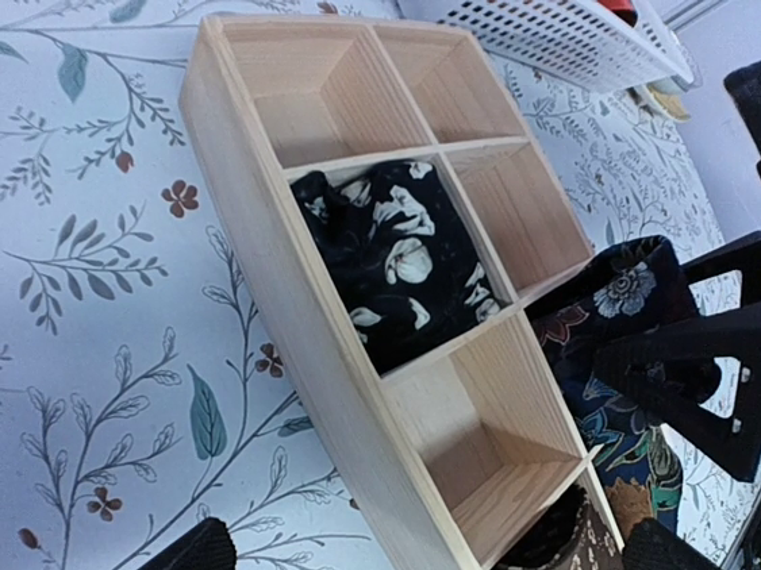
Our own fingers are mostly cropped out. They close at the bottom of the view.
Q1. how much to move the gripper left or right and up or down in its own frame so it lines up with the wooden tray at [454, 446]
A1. 0.5 inches right and 2.3 inches down

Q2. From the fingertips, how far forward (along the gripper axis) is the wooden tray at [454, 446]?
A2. 4.1 inches

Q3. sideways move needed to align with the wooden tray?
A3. 0.5 inches right

